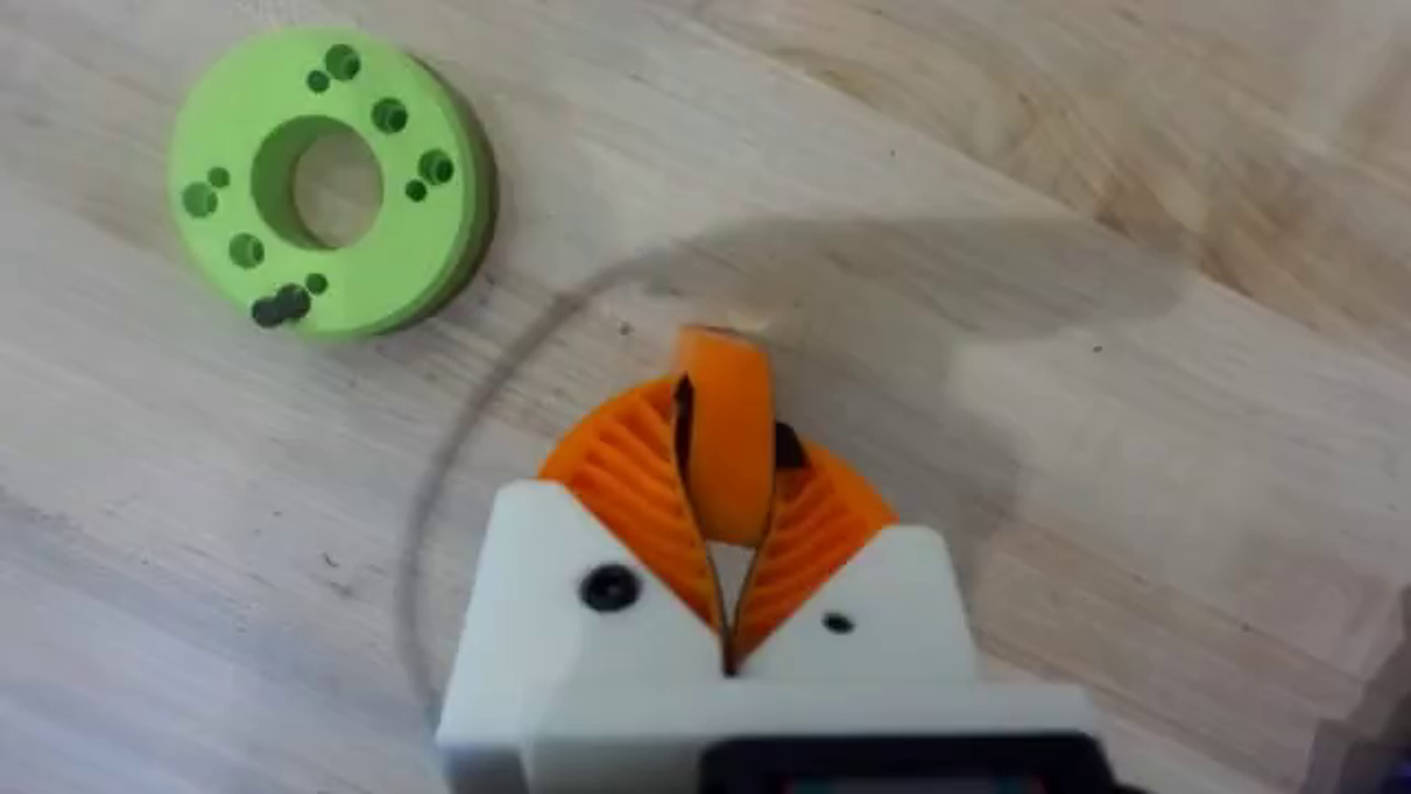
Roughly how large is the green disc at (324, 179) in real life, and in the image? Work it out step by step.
True span ~ 8.9 cm
Opposite edges: (213, 68), (444, 299)
Span in pixels = sqrt((444 - 213)**2 + (299 - 68)**2) = 327 px
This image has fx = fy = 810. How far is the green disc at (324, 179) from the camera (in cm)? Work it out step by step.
Distance = focal length * true span / span in pixels = 810 * 8.9 / 327 = 22.0 cm
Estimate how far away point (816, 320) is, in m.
0.25
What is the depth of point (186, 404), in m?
0.26
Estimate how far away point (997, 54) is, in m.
0.24
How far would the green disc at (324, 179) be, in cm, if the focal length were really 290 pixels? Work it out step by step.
Distance = focal length * true span / span in pixels = 290 * 8.9 / 327 = 7.9 cm
